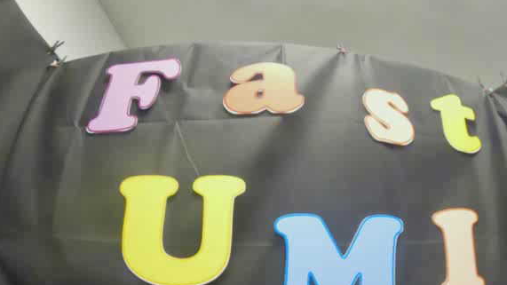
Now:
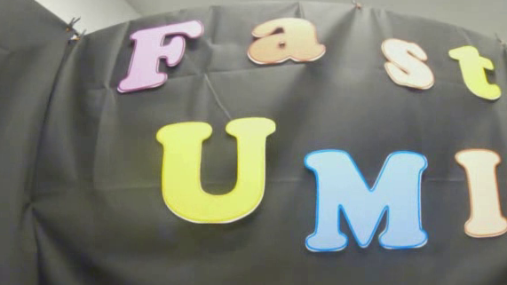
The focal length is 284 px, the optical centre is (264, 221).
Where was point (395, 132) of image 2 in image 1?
[371, 192]
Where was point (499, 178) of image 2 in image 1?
[476, 237]
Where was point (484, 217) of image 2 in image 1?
[460, 278]
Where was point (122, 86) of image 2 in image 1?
[91, 126]
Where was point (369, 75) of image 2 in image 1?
[348, 129]
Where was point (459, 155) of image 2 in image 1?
[436, 216]
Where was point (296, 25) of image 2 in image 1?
[276, 71]
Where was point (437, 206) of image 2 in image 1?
[411, 269]
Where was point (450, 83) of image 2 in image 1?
[430, 137]
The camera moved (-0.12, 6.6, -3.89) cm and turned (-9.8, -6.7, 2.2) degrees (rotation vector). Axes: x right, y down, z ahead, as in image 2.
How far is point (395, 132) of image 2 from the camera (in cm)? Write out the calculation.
In image 1: (371, 192)
Lens distortion: too large to triangulate
Depth ≈ 71.3 cm
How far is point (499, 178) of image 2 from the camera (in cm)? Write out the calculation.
In image 1: (476, 237)
Lens distortion: too large to triangulate
Depth ≈ 67.2 cm
